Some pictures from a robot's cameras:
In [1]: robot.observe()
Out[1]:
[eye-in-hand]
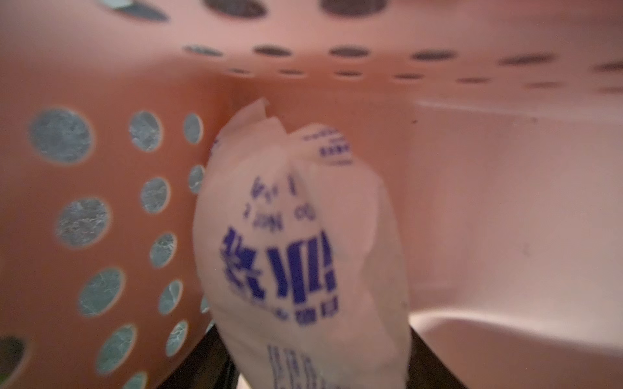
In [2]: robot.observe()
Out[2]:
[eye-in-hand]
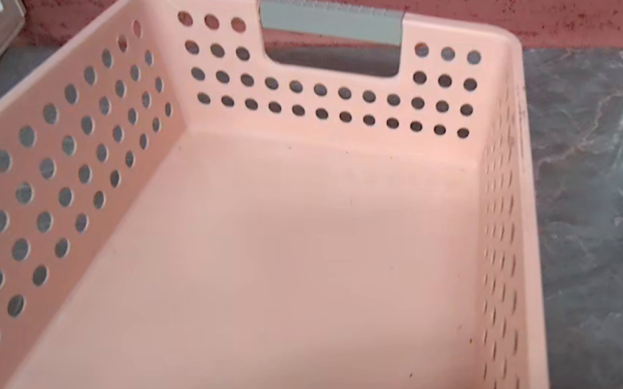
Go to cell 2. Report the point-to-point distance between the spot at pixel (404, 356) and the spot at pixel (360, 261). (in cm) 5.7
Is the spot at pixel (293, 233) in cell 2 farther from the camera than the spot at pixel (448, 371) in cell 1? yes
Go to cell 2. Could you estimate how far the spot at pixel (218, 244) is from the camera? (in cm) 27.6
